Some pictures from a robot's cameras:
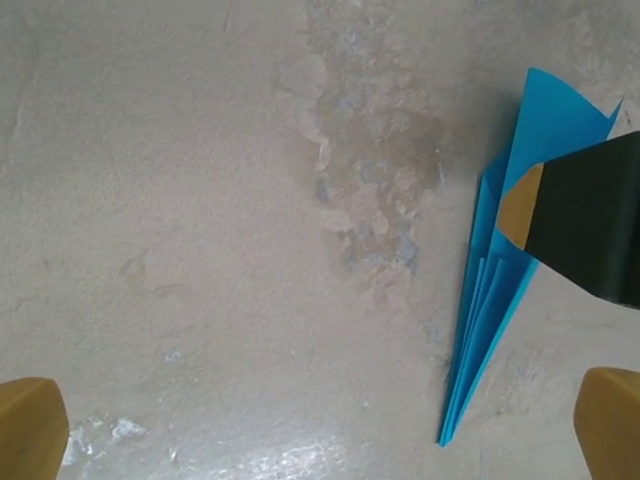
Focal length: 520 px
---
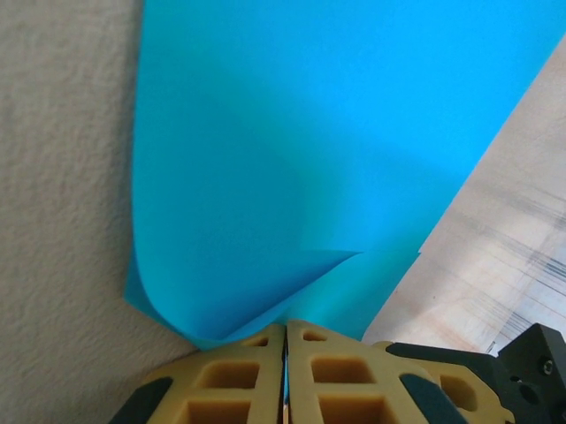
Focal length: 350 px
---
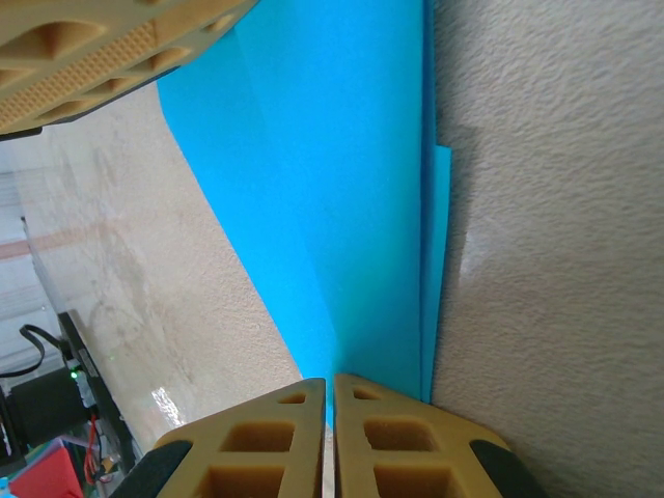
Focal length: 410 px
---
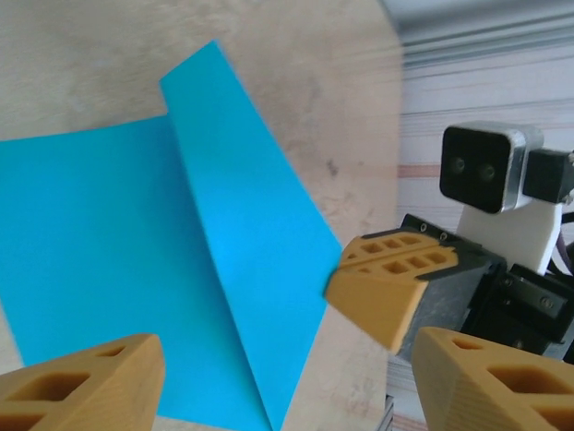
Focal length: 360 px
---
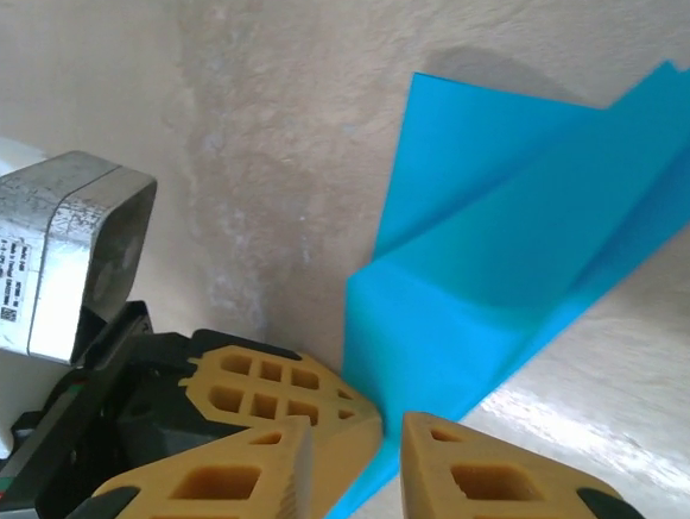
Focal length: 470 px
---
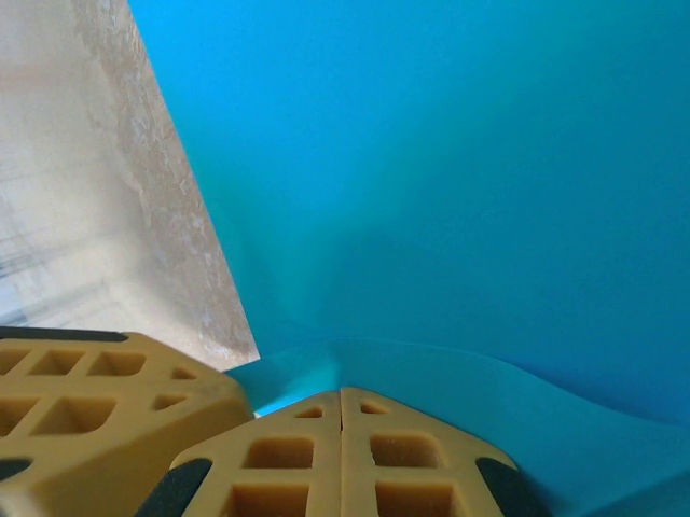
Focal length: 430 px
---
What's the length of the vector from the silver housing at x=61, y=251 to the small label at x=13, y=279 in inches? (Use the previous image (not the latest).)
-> 0.6 inches
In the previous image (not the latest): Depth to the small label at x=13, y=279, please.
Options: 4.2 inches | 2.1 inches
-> 4.2 inches
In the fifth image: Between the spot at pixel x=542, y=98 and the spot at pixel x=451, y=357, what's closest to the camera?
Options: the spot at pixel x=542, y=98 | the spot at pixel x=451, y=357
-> the spot at pixel x=542, y=98
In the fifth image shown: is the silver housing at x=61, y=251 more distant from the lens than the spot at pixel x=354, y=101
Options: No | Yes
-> No
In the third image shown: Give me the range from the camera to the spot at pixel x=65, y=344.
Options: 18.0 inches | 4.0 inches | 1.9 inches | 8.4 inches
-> 18.0 inches
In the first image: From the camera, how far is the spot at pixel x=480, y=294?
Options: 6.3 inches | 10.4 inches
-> 10.4 inches
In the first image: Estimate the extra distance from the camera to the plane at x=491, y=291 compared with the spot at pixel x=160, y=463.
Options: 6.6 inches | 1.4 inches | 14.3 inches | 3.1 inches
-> 3.1 inches
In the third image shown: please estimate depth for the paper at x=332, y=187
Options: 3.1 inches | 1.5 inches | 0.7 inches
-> 3.1 inches
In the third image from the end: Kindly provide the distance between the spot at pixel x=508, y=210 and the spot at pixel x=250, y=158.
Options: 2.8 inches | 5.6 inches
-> 5.6 inches
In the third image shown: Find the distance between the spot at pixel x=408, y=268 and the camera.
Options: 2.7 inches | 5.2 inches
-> 2.7 inches
